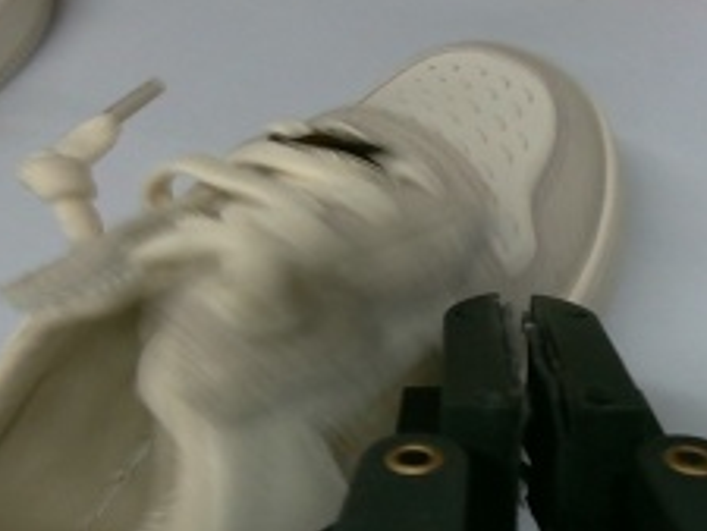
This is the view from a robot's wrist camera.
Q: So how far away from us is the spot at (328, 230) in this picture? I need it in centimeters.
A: ~10.5 centimeters
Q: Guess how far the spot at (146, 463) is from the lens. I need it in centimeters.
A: ~11.6 centimeters
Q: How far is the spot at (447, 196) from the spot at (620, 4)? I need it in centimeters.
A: ~11.8 centimeters
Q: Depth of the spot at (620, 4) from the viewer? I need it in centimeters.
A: ~19.9 centimeters
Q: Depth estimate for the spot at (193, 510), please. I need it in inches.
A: ~3.8 inches
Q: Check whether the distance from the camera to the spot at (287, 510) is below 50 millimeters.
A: no
